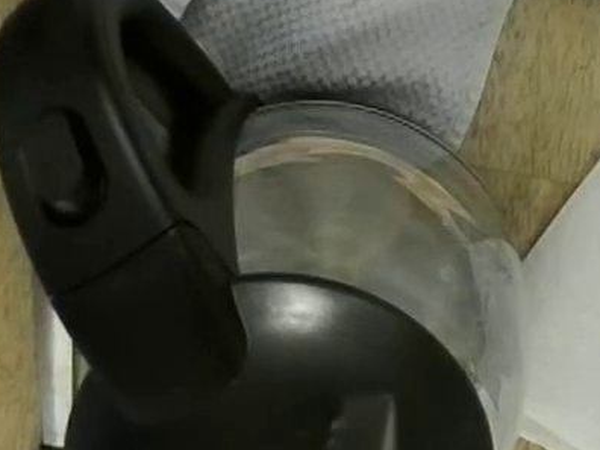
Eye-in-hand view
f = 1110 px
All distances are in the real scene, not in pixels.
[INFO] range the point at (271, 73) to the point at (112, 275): 0.172 m
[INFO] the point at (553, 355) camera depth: 0.463 m
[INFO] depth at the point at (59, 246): 0.281 m
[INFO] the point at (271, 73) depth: 0.431 m
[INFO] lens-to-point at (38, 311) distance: 0.480 m
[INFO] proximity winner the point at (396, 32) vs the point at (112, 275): the point at (112, 275)
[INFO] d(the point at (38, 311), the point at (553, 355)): 0.215 m
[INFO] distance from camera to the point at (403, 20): 0.412 m
